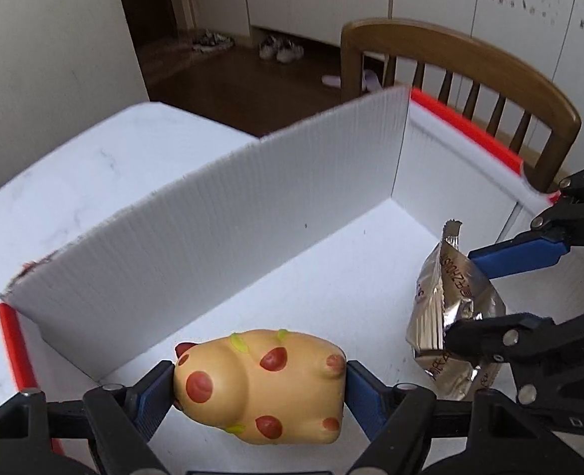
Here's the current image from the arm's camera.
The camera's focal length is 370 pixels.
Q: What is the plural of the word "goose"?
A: The plural of "goose" is "geese".
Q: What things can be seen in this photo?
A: A white box with red edges, a plastic-wrapped item held in a black gripper, a crinkled shiny wrapper by another black gripper, a white table and a wooden chair.
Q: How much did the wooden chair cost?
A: Can't tell from the photo
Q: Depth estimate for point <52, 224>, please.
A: 31.2 centimeters.
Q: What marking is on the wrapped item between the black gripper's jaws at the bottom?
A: Reddish spots on tan
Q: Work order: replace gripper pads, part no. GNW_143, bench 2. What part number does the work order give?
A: GNW_143
